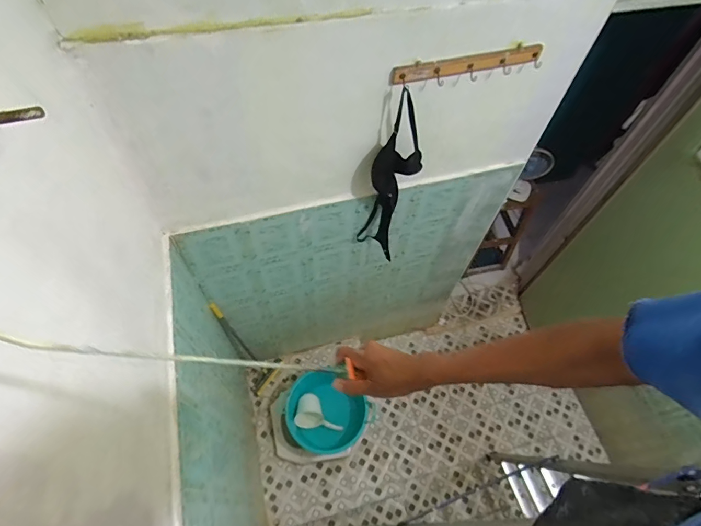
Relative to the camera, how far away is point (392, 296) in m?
2.025

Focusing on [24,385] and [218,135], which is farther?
[218,135]

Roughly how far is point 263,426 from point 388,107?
1760 mm

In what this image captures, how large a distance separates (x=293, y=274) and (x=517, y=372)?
1213 mm

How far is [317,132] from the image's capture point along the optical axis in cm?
106.7

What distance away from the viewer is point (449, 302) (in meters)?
2.698

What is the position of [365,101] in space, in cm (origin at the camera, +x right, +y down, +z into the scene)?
(3.6, -41.5, 102.8)

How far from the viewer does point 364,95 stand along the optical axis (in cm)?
100.9

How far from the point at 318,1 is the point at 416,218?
2.558 ft

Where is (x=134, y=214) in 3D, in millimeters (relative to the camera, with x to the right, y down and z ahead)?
(-559, -127, 1022)

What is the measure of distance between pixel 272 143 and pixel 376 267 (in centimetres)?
81.3

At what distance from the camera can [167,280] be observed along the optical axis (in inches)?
44.54

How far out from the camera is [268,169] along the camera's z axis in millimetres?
1112

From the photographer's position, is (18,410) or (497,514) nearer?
(18,410)

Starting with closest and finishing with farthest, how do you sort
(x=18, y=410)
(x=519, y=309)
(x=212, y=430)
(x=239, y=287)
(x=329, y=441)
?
(x=18, y=410)
(x=212, y=430)
(x=239, y=287)
(x=329, y=441)
(x=519, y=309)

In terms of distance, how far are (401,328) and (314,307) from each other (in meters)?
0.858

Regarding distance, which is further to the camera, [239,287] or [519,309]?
[519,309]

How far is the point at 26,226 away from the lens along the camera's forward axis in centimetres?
53.0

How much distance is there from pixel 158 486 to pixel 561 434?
7.663 ft

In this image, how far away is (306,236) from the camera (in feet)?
4.624

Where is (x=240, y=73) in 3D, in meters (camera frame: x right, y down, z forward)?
(-0.245, -0.419, 0.881)

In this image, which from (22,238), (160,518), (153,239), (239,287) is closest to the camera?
(22,238)

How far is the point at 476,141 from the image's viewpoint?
1.414m
